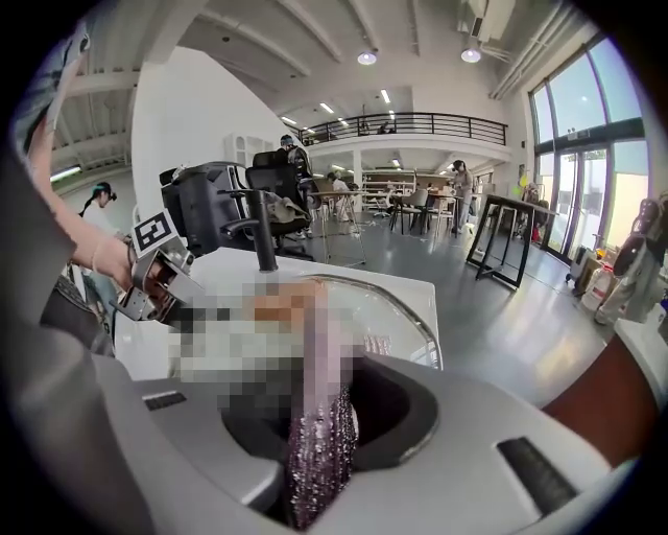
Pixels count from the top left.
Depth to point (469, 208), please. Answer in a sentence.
The depth is 2.5 m.
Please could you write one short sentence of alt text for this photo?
A wide-angle gripper view of a bright, high-ceilinged workspace with people and furniture in the background.
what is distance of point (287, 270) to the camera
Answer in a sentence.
The depth is 0.3 m.
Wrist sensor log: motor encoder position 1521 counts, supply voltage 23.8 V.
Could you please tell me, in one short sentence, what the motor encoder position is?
The motor encoder position is 1521 counts.
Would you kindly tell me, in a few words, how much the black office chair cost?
Sorry, the photo can't show that.
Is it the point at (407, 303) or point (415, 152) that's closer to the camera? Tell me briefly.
The point at (407, 303), I think.
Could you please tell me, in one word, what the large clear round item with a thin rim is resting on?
Table
